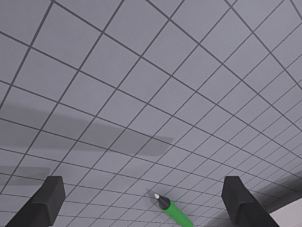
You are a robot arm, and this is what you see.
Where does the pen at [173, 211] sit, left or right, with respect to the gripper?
Right

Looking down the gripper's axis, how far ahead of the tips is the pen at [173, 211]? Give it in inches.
Approximately 1.5 inches

